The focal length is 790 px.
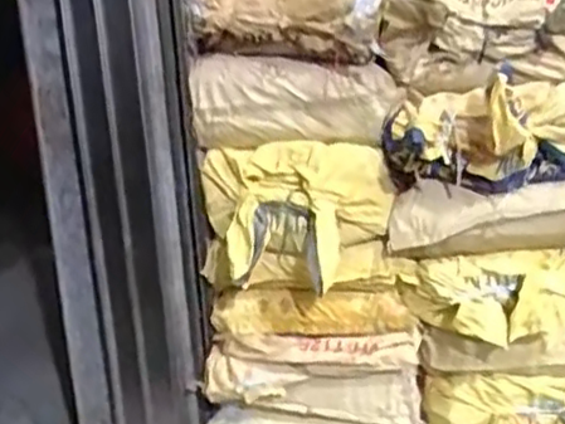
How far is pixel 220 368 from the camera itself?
1645mm

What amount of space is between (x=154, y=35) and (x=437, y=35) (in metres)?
0.561

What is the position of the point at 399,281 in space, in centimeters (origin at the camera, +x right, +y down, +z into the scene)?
(23.3, 13.8, 157.8)

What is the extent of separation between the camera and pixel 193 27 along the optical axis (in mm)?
1602

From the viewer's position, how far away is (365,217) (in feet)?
5.121

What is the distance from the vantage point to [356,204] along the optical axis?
155.4cm

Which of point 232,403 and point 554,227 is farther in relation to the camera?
point 232,403

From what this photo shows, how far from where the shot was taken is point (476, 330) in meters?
1.478

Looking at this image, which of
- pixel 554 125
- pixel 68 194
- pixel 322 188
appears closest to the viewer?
pixel 554 125

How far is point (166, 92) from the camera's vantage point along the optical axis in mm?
1619

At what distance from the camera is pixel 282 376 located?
1615mm

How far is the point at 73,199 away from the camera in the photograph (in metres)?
1.737

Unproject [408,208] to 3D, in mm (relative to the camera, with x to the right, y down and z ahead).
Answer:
(245, -7, 1544)

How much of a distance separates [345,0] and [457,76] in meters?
0.252

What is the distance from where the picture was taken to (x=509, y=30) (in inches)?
57.13

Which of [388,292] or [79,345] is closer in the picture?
[388,292]

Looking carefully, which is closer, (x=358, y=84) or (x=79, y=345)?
(x=358, y=84)

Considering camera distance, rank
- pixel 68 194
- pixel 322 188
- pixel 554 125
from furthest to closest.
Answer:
pixel 68 194, pixel 322 188, pixel 554 125

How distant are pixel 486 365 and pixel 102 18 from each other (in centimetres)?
104.2

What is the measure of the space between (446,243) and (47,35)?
912mm

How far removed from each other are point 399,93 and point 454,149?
18.5cm

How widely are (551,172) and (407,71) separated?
1.086 ft

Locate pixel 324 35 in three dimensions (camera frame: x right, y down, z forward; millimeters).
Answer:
(78, -332, 1495)
